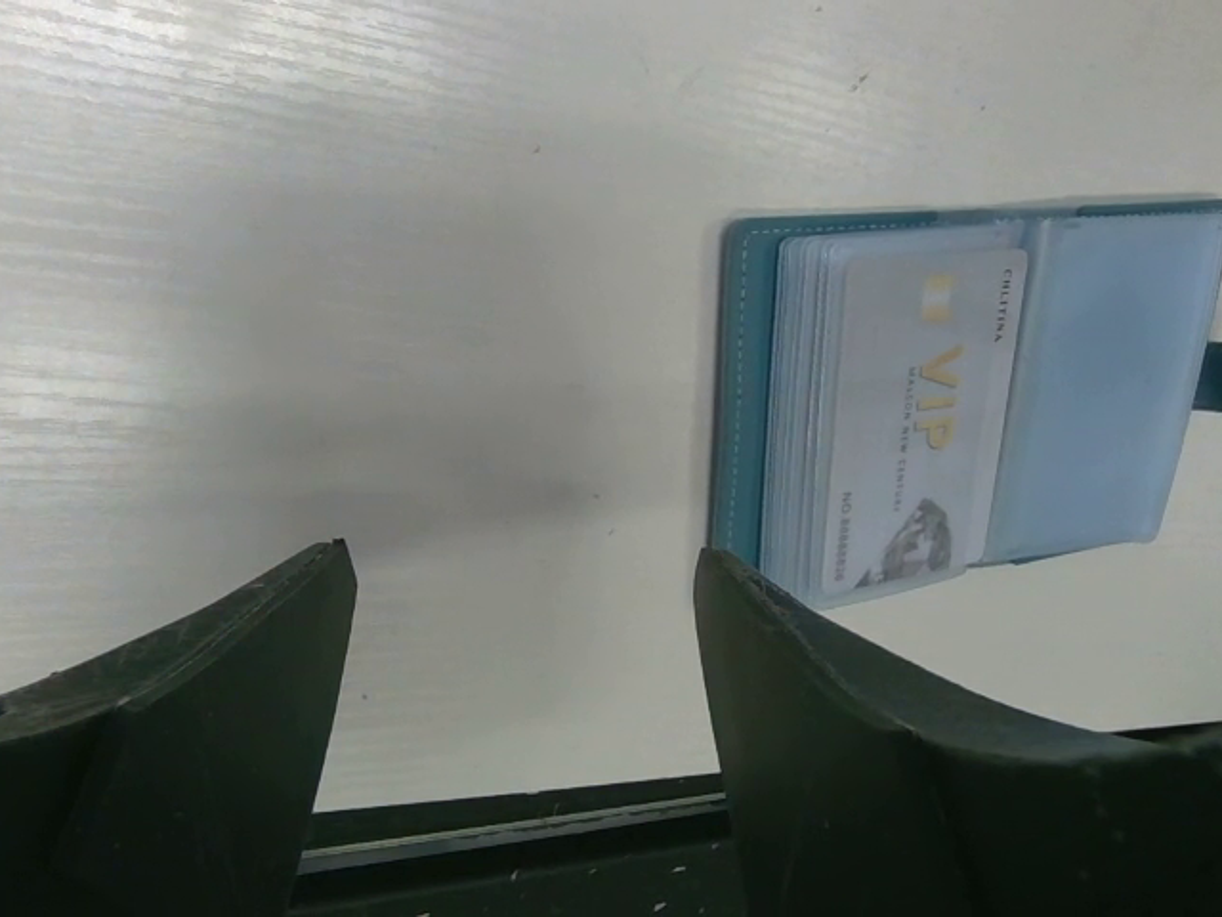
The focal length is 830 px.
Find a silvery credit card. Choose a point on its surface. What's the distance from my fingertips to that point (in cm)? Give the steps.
Where the fingertips would meet: at (525, 560), depth ~ 14.9 cm
Silvery credit card: at (930, 306), depth ~ 19.9 cm
Forward = object depth - fingertip depth = 19.9 - 14.9 = 5.0 cm
Right of the fingertips ~ 9.6 cm
Down from the fingertips ~ -5.6 cm
Distance = sqrt(forward**2 + right**2 + down**2) = sqrt(5.0**2 + 9.6**2 + (-5.6)**2) = 12.2 cm
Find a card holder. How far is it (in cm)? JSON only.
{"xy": [1116, 373], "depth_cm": 22.5}
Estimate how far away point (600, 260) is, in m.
0.19
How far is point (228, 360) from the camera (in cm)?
17.0
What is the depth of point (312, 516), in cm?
18.6
